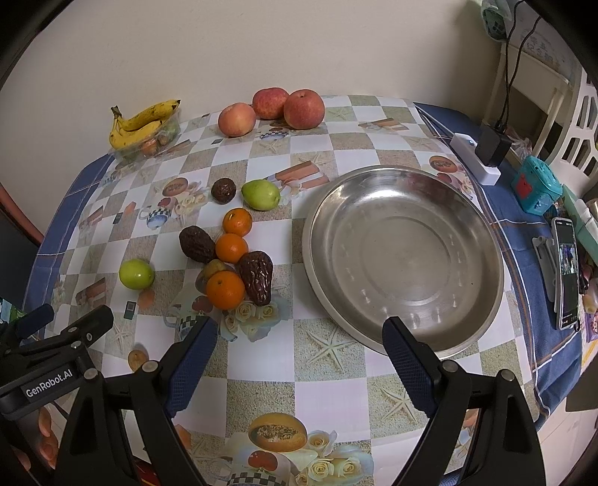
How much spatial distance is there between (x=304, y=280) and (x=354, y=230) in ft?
0.276

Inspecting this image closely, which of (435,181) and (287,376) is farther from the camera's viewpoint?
(435,181)

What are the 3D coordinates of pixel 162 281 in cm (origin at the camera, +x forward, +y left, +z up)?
(25.7, 17.4, -3.1)

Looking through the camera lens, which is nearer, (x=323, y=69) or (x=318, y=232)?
(x=318, y=232)

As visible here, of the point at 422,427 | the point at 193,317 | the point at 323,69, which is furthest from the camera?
the point at 323,69

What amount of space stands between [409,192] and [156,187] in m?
0.415

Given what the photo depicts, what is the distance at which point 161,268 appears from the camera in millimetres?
267

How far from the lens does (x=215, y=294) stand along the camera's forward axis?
21.2 centimetres

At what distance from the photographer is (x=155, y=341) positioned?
21.8 cm

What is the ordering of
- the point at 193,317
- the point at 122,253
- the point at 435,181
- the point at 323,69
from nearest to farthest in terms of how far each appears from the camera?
the point at 193,317 → the point at 435,181 → the point at 122,253 → the point at 323,69

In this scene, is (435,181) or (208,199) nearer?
(435,181)

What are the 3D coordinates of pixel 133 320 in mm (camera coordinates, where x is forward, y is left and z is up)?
(232, 212, -81)

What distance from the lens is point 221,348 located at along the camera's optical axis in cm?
21.2

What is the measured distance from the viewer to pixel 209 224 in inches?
11.50

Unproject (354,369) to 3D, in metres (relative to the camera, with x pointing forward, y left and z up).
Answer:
(0.191, -0.053, -0.104)

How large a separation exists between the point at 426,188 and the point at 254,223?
0.234 m

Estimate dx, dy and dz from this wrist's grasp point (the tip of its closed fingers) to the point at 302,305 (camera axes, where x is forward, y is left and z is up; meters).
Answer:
(0.099, -0.003, -0.012)

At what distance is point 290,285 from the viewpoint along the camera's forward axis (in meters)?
0.239

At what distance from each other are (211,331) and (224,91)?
0.561 meters

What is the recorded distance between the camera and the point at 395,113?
39.3 centimetres

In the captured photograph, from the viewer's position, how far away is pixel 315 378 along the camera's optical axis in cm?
19.0

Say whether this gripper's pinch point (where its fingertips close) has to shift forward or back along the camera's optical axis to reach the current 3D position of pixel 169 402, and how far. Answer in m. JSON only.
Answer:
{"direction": "back", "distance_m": 0.072}

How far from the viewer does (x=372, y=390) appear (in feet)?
0.585

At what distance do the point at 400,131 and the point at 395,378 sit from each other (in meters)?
0.412

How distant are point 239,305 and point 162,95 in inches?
22.39

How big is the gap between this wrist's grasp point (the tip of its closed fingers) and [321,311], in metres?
0.098

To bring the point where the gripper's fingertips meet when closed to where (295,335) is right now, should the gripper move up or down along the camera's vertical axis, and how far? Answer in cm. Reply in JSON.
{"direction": "down", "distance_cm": 3.9}
